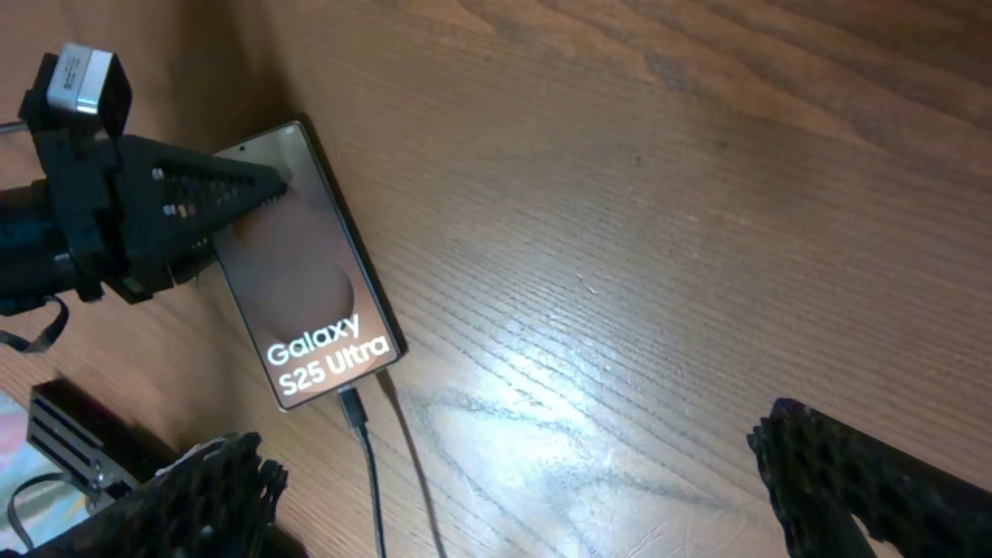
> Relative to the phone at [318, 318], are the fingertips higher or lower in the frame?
lower
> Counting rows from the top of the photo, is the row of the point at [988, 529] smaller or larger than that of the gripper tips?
larger
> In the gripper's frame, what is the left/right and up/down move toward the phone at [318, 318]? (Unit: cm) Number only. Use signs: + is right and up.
[-10.7, -8.0]
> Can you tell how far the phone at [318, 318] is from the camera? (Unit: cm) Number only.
30.8
